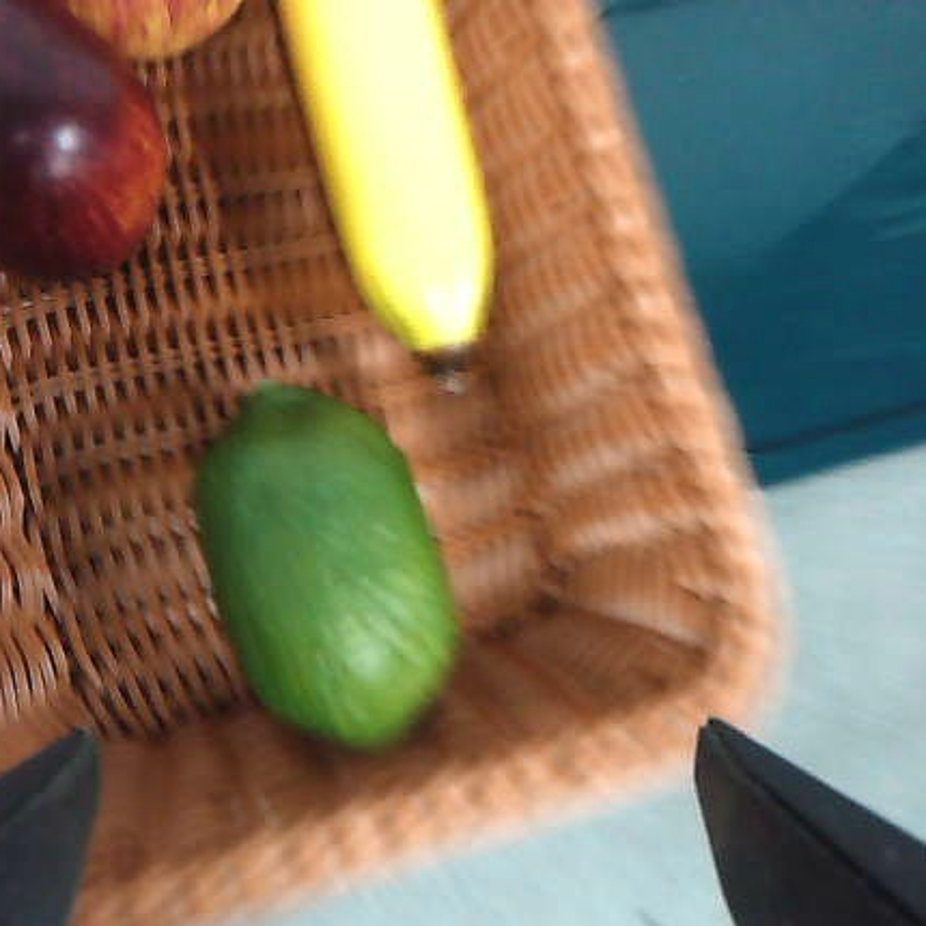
the banana fingertip range ... 6 inches.
closest to fingertips between the avocado and the dark red fruit ... The avocado.
